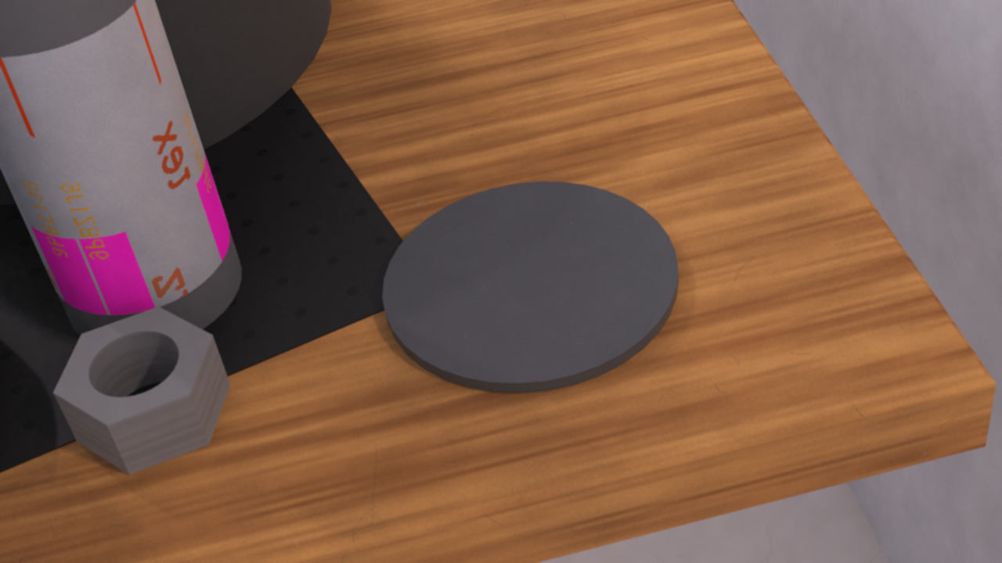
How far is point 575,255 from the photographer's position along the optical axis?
0.421 m

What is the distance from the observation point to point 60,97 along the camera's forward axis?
0.359 metres

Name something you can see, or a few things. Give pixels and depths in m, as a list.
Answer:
- coaster [531, 287]: 0.413 m

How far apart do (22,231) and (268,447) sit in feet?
0.460

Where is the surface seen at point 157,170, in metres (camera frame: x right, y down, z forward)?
(-0.093, -0.030, 0.386)

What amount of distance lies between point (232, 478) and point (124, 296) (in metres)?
0.065

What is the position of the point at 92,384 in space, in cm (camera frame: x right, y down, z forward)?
(-11.1, 2.8, 38.7)

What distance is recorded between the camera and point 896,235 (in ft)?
3.527

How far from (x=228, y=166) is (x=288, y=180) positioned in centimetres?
2.5

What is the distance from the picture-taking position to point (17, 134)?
0.368 metres

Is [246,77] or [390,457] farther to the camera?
[246,77]

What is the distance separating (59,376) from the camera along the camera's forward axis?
0.415 meters

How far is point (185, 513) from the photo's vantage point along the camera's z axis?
37.2 centimetres

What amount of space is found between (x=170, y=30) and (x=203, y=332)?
118 millimetres

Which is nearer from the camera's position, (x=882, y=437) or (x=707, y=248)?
(x=882, y=437)

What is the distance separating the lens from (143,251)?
39.6cm

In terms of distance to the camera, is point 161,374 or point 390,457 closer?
point 390,457

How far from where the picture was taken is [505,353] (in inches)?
15.54
